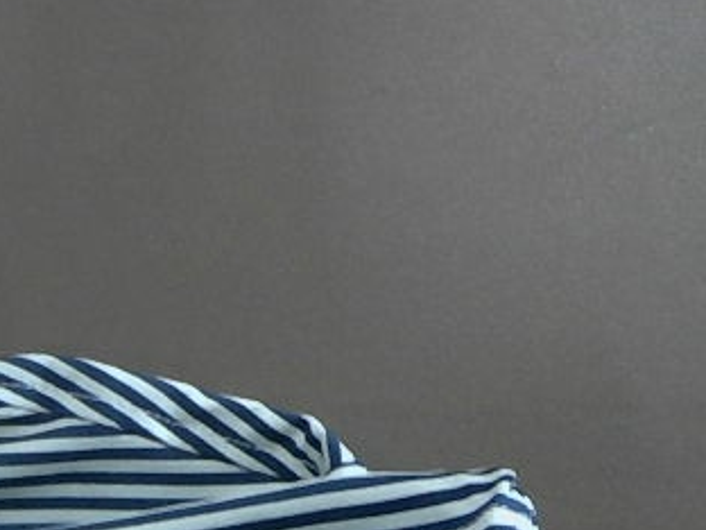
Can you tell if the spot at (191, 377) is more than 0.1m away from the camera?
Yes.
